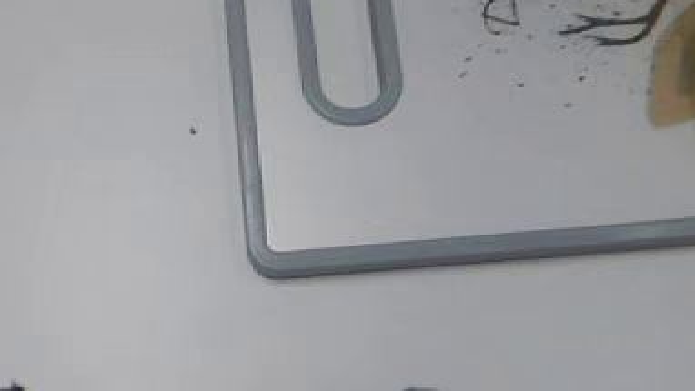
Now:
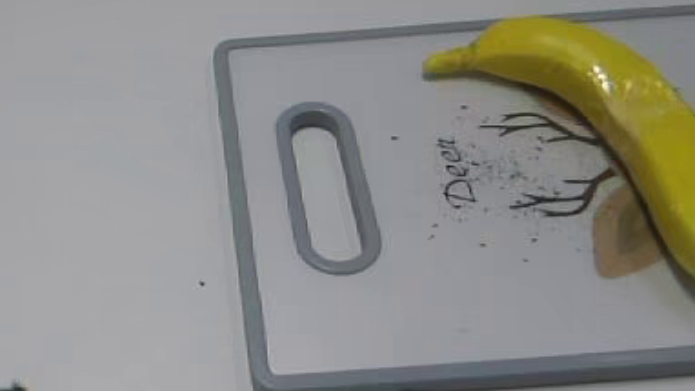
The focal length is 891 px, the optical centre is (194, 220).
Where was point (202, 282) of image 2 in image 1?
[195, 130]
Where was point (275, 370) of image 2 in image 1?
[274, 246]
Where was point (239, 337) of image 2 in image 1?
[235, 199]
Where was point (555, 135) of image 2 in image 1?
out of view
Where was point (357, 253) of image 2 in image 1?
[373, 97]
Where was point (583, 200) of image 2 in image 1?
[646, 23]
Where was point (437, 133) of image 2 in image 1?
out of view
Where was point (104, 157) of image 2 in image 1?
out of view
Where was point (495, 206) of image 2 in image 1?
[541, 32]
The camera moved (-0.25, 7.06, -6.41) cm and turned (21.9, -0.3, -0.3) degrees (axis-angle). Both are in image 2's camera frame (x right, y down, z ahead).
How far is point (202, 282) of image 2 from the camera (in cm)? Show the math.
In image 1: (195, 130)
Lens distortion: small
With the camera's turn undone = (195, 130) rotated by (-21.9, 0.3, 0.3) degrees = (199, 478)
Shift in y = 478 - 282 = 196 px
Pixels from centre = 478 - 220 = 258 px
Depth = (focal length * move down - pixels from centre * move ahead) / shift = (891 * 7.06 - 258 * (-6.41)) / 196 = (6290.46 - (-1653.78)) / 196 = 7944.24 / 196 = 40.5 cm
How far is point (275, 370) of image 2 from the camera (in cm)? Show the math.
In image 1: (274, 246)
Lens distortion: small
With the camera's turn undone = (274, 246) rotated by (-21.9, 0.3, 0.3) degrees = (285, 609)
Shift in y = 609 - 370 = 239 px
Pixels from centre = 609 - 220 = 389 px
Depth = (focal length * move down - pixels from centre * move ahead) / shift = (891 * 7.06 - 389 * (-6.41)) / 239 = (6290.46 - (-2493.49)) / 239 = 8783.95 / 239 = 36.8 cm
